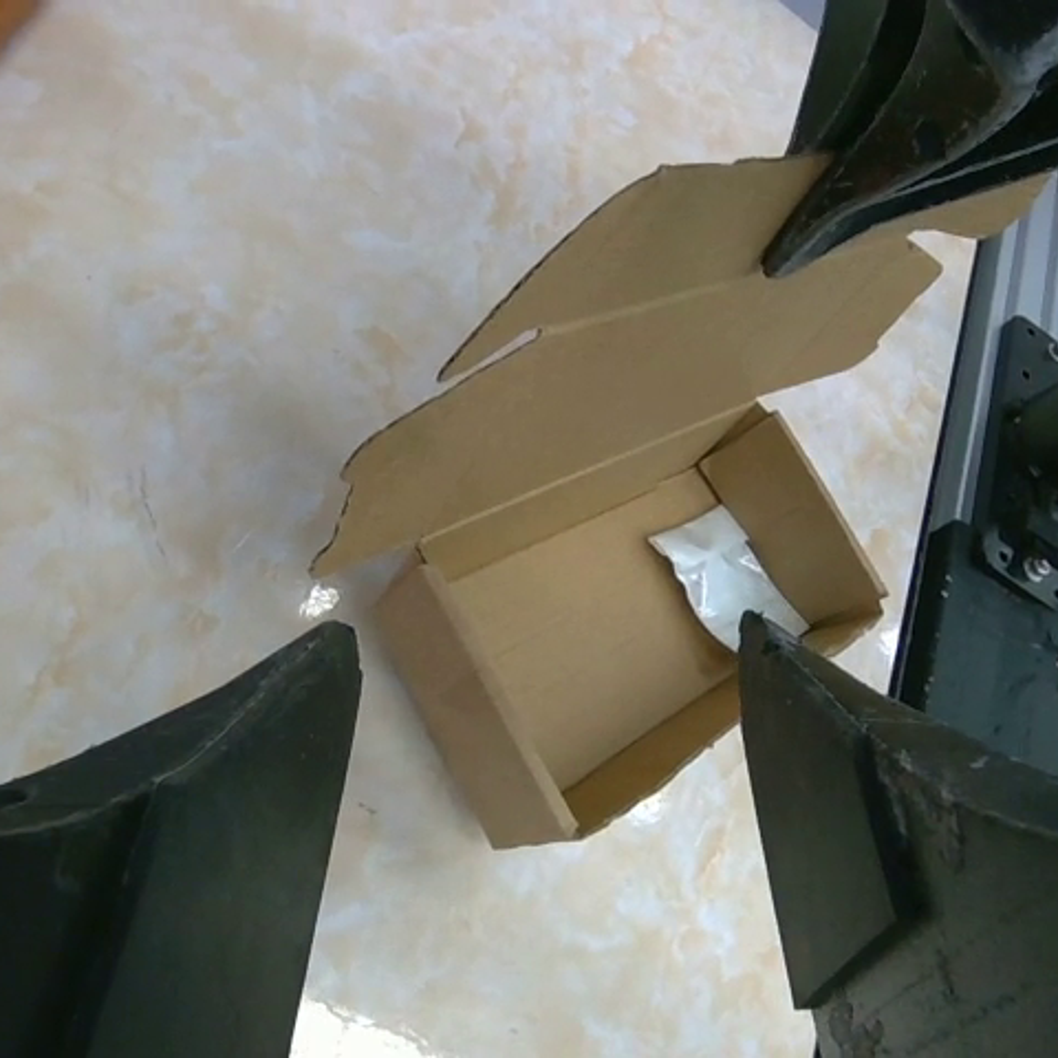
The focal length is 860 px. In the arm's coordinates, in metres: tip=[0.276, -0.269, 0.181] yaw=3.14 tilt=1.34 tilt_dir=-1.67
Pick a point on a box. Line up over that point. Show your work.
Box: pixel (602, 419)
Going straight down, the gripper lands at: (362, 787)
Error right in the image ≈ 0.041 m
Error up in the image ≈ 0.089 m
Image right, in the arm's axes = (cos(yaw), sin(yaw)) = (cos(3.14), sin(3.14)) = (-1.000, 0.002)
Image up, in the arm's axes = (-sin(yaw), cos(yaw)) = (-0.002, -1.000)
Move = error right * image right + error up * image up = 0.041 * (-1.000, 0.002) + 0.089 * (-0.002, -1.000) = (-0.041, -0.089) m
New position = tip + move = (0.276, -0.269) + (-0.041, -0.089) = (0.235, -0.358) m
Length of the move = sqrt((-0.041)^2 + (-0.089)^2) = 0.098 m
Already lined up (within 0.02 m)? 0.098 >= 0.02, so no
